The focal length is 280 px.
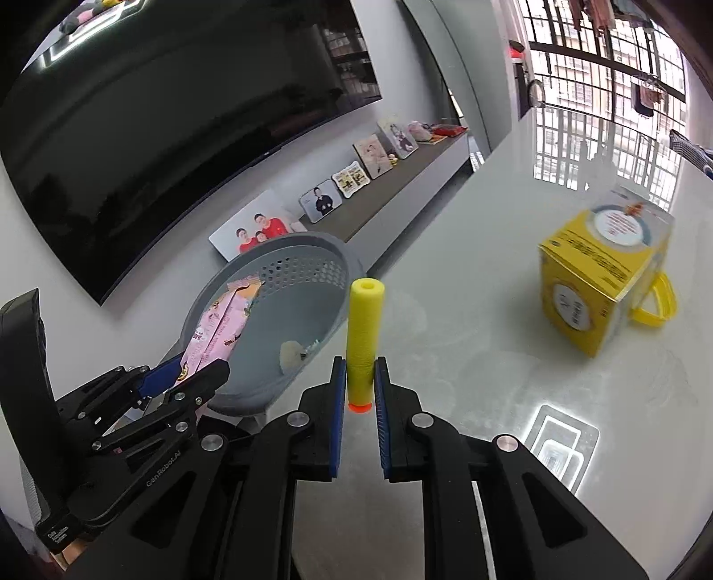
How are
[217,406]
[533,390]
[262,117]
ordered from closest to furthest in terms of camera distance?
[533,390] → [217,406] → [262,117]

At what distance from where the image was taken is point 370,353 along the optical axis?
0.379 feet

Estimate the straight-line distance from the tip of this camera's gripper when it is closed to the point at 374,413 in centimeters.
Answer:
6.2

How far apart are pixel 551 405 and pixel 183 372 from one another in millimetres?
255

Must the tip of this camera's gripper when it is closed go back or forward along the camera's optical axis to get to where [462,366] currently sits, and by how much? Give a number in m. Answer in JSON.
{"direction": "forward", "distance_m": 0.051}

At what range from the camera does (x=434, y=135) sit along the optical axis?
54.68 inches

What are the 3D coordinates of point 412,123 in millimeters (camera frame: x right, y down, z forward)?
(309, -1027, 1298)

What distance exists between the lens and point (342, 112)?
37.59 inches

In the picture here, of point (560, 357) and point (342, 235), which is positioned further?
point (342, 235)

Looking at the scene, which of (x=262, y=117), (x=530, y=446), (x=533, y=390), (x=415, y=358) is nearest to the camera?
(x=530, y=446)

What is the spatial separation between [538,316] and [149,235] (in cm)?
87.9

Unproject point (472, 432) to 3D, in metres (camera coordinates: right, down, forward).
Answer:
(0.072, 0.081, 0.149)

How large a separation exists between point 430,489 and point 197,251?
981mm

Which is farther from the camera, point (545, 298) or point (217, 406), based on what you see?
point (217, 406)

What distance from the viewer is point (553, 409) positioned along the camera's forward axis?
0.450ft

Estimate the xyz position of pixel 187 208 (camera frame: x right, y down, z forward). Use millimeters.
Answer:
(-513, -288, 670)

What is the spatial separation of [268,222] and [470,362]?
35.15 inches

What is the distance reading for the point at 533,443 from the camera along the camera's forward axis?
0.130 m

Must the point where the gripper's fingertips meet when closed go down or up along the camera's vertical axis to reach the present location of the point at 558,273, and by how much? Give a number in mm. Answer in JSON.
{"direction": "up", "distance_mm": 55}

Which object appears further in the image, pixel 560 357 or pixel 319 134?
pixel 319 134

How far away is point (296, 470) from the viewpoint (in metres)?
0.066

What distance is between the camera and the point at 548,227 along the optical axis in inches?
9.44

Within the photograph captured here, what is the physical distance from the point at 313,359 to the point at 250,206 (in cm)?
82.9

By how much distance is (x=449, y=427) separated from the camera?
0.074m

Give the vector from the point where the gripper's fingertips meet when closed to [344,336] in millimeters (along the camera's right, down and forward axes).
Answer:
(-13, -10, 97)

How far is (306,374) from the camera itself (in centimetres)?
21.2

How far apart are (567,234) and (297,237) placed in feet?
1.128
